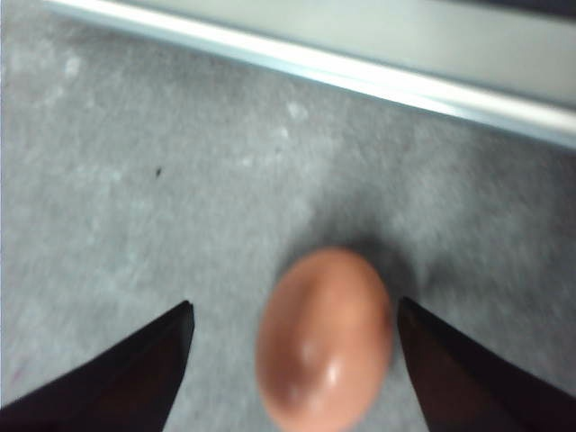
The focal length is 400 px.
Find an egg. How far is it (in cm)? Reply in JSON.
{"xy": [324, 337], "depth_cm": 12.0}
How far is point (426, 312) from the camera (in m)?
0.11
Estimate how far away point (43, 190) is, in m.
0.20
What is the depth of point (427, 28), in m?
0.11
